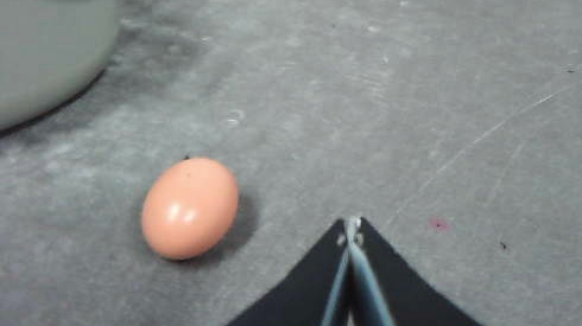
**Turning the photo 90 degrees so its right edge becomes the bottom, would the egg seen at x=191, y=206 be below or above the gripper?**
above

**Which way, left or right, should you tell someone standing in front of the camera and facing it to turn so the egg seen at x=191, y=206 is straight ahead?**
right

